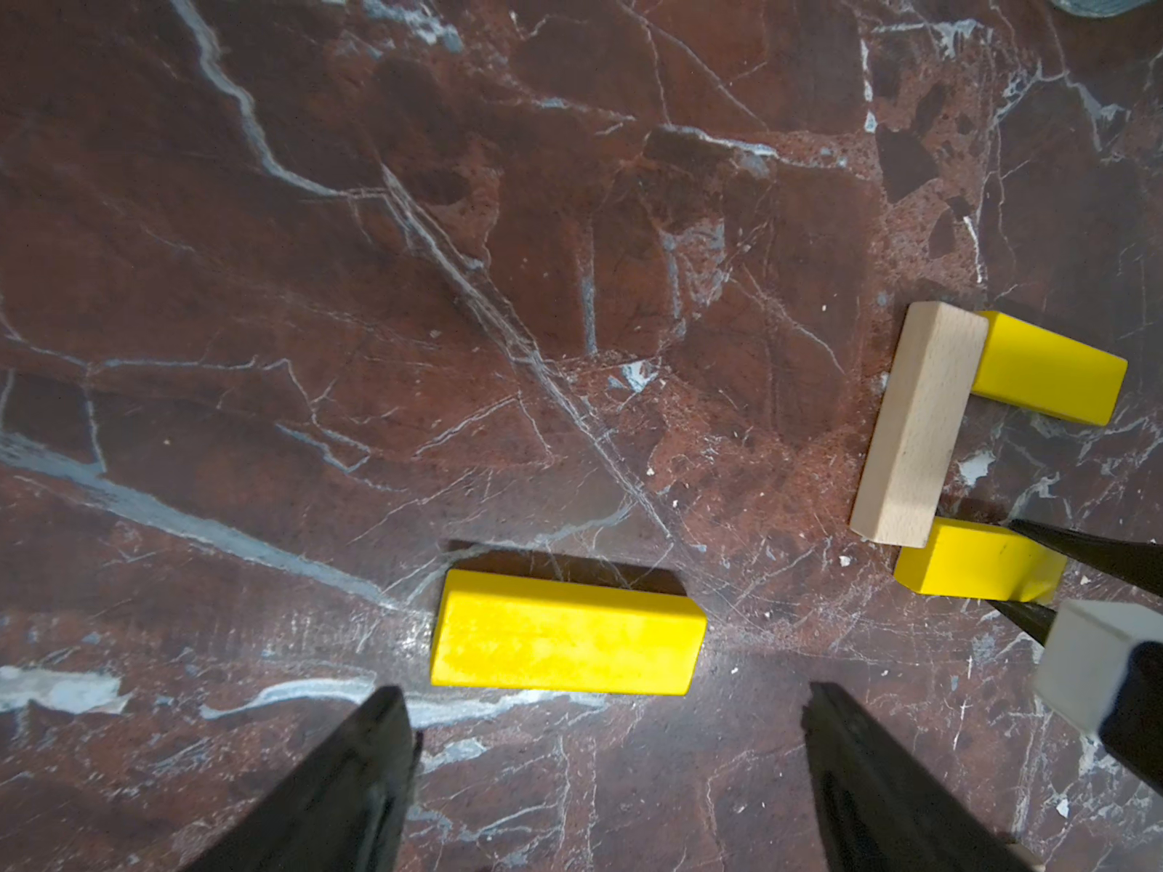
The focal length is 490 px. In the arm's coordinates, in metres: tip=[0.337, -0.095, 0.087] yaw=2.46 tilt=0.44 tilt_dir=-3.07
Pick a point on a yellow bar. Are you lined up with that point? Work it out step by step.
Yellow bar: pixel (1044, 368)
Spot straight below the gripper: (535, 553)
Gap right in the picture ≈ 0.213 m
Gap up in the picture ≈ 0.055 m
Picture right, in the arm's axes = (cos(yaw), sin(yaw)) = (cos(2.46), sin(2.46)) = (-0.777, 0.630)
Picture up, in the arm's axes = (-sin(yaw), cos(yaw)) = (-0.630, -0.777)
Move = gap right · picture right + gap up · picture up = 0.213 · (-0.777, 0.630) + 0.055 · (-0.630, -0.777) = (-0.200, 0.091) m
Target = tip + move = (0.337, -0.095) + (-0.200, 0.091) = (0.137, -0.004) m
Distance to move = √((-0.200)² + 0.091²) = 0.220 m
Lined up (within 0.02 m)? 0.220 ≥ 0.02, so no
